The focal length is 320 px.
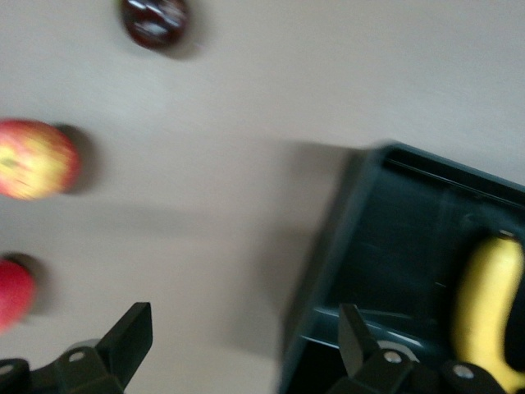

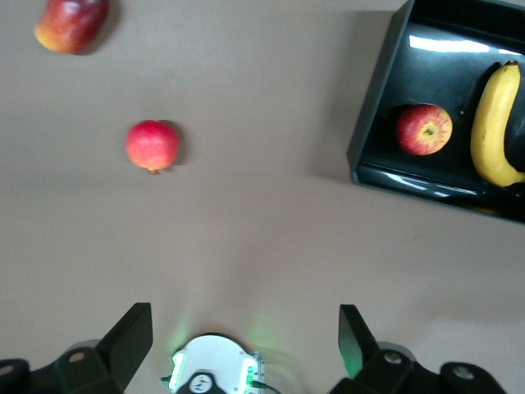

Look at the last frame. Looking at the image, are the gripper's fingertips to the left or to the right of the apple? left
